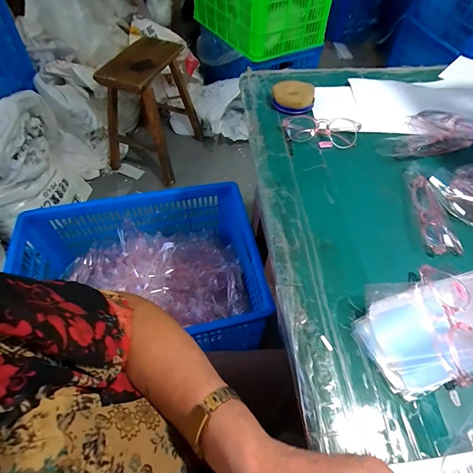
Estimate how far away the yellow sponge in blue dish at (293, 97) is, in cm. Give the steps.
Opposite edges: (272, 97), (314, 97)
Real size: about 7.6 cm
Size in the image = 314 - 272 = 42 px
Focal length: about 310 px
Depth = focal length * real size / size in the image = 310 * 7.6 / 42 = 56.1 cm
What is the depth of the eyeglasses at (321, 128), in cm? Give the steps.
Opposite edges: (282, 129), (357, 135)
Real size: about 12.2 cm
Size in the image = sqrt((357 - 282)^2 + (135 - 129)^2) = 75 px
Depth = focal length * real size / size in the image = 310 * 12.2 / 75 = 50.4 cm
